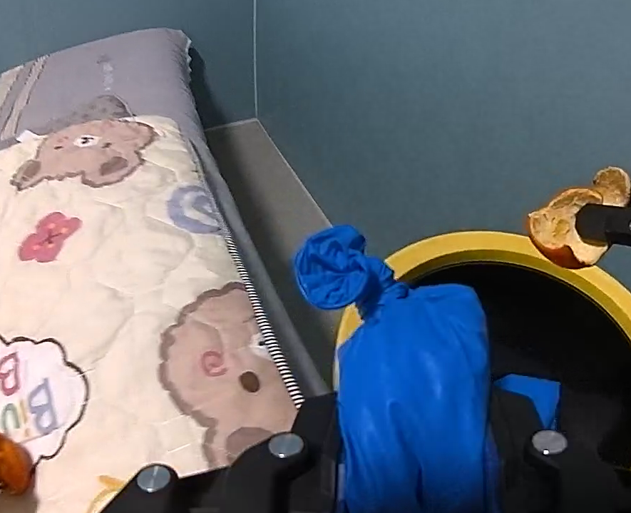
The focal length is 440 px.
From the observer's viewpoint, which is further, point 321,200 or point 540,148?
point 321,200

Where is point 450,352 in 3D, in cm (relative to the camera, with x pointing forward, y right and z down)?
(9.3, 3.0, 2.2)

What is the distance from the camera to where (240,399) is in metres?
0.299

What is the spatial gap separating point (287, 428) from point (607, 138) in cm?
41.2

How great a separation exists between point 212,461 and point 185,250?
0.214m

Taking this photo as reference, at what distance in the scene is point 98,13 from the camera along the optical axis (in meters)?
1.234

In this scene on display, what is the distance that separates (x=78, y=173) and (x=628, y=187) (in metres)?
0.579

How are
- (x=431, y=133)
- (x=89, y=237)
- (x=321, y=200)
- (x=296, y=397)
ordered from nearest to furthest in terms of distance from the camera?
1. (x=296, y=397)
2. (x=89, y=237)
3. (x=431, y=133)
4. (x=321, y=200)

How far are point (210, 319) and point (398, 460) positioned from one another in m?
0.294

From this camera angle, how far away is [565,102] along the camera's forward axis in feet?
1.340

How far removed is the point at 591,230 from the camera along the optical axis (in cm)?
18.3

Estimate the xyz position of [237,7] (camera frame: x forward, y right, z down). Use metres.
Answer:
(1.432, -0.333, -0.908)

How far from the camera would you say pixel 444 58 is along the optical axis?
58.9cm

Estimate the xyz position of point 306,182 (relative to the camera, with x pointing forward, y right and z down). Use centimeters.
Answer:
(137.5, -3.3, -23.2)

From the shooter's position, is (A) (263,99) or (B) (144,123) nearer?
(B) (144,123)

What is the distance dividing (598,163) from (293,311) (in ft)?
2.559

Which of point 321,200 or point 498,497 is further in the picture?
point 321,200

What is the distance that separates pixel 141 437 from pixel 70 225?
0.275 meters

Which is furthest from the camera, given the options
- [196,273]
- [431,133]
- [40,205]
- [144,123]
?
[431,133]

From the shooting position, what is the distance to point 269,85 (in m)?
1.495

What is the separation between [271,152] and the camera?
1.573 metres

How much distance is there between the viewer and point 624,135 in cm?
34.9

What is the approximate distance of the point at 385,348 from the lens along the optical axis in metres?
0.097
